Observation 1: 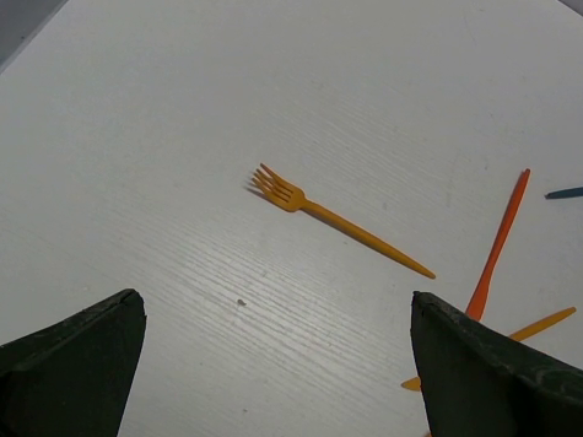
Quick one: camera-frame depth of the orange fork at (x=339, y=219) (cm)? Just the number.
40.9
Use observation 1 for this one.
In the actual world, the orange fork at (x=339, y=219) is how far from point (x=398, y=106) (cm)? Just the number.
13.4
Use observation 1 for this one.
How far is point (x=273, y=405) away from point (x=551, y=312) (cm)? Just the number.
27.0
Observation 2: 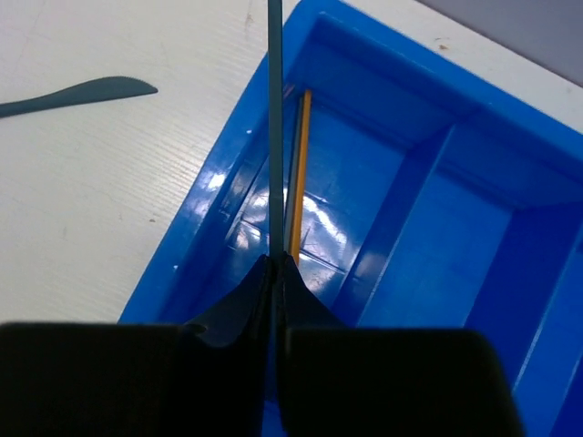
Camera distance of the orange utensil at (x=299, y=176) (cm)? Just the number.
22.0
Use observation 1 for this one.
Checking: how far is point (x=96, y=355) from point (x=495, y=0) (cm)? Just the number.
57.6
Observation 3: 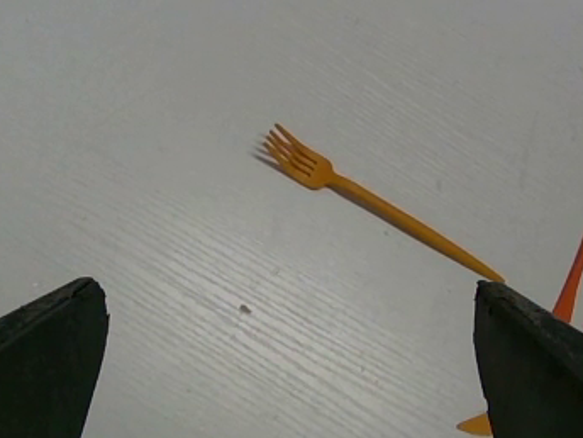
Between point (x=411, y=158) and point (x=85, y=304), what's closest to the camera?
point (x=85, y=304)
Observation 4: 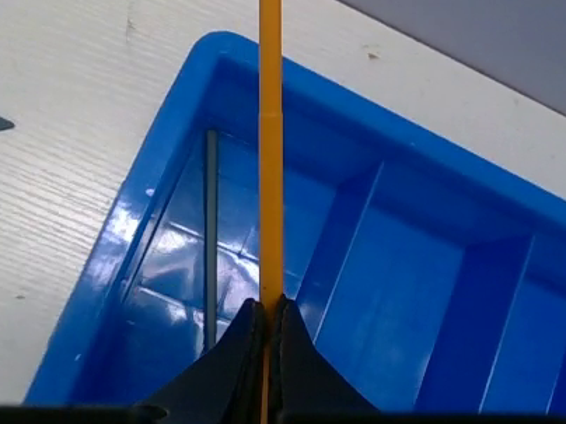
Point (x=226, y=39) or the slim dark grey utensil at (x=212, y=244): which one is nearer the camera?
point (x=226, y=39)
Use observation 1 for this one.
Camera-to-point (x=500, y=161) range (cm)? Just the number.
47.2
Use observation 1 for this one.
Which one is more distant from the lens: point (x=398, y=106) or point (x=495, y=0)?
point (x=495, y=0)
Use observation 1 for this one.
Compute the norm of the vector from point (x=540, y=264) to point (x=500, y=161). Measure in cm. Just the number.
10.6
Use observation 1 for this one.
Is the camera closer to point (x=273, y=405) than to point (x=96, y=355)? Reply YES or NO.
NO
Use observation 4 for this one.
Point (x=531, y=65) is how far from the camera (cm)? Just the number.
31.7
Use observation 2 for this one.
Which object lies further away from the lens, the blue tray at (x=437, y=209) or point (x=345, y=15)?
blue tray at (x=437, y=209)
